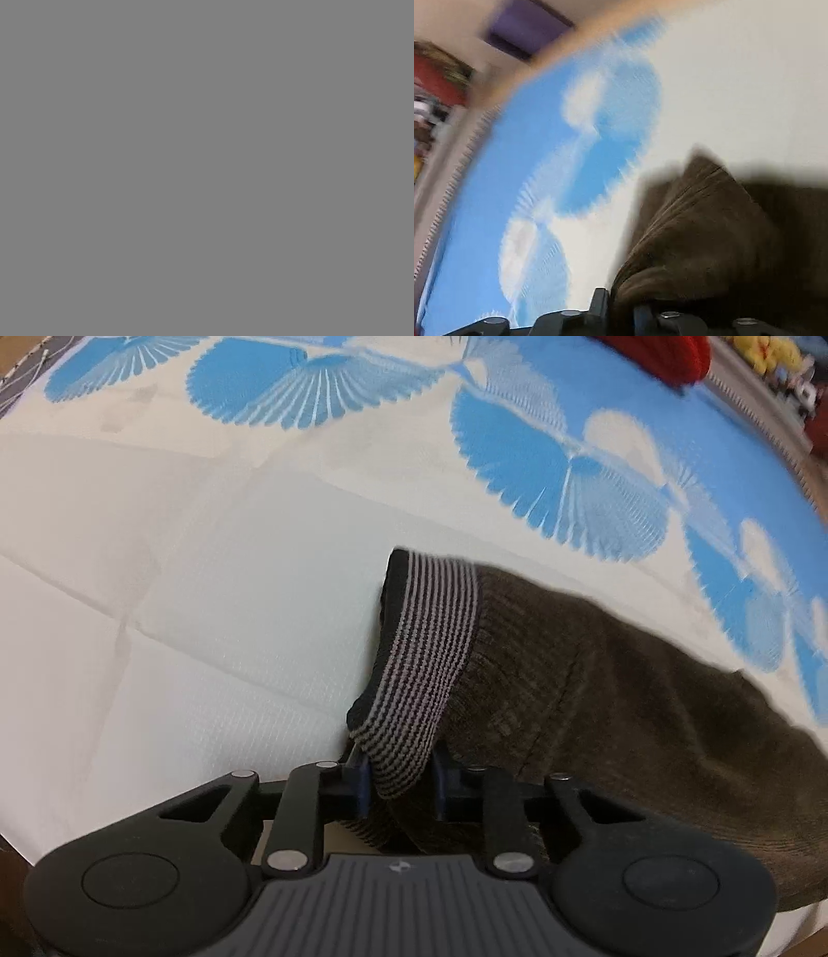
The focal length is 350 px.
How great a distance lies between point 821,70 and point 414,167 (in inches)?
59.87

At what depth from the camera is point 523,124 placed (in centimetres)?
85.1

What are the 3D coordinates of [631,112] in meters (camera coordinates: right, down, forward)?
(0.014, -0.074, 0.461)

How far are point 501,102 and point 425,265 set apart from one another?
0.680m

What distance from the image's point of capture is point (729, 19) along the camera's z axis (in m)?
0.385

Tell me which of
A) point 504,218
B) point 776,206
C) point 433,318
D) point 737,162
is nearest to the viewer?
point 776,206

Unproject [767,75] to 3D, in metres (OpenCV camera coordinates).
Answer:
(0.134, -0.088, 0.295)

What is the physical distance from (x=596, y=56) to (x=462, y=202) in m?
0.672

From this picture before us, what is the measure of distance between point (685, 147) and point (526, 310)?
30.8cm

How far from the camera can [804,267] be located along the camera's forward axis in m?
0.165

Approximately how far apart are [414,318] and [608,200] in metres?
1.012

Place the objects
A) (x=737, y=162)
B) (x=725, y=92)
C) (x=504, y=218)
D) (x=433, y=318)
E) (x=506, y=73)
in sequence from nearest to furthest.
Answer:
(x=737, y=162)
(x=725, y=92)
(x=504, y=218)
(x=433, y=318)
(x=506, y=73)

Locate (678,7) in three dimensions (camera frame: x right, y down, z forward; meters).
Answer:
(0.087, -0.253, 0.498)

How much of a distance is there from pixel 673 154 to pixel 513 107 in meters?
0.767

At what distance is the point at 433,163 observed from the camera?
4.135 feet

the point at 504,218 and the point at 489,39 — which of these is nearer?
the point at 504,218

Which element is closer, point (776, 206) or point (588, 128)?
point (776, 206)

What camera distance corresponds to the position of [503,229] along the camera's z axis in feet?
2.130

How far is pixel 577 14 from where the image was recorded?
1179 mm

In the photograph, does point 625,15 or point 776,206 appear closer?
point 776,206

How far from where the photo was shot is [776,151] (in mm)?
250

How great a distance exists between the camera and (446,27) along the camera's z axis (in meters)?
1.229

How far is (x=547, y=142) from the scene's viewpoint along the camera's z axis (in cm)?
66.5
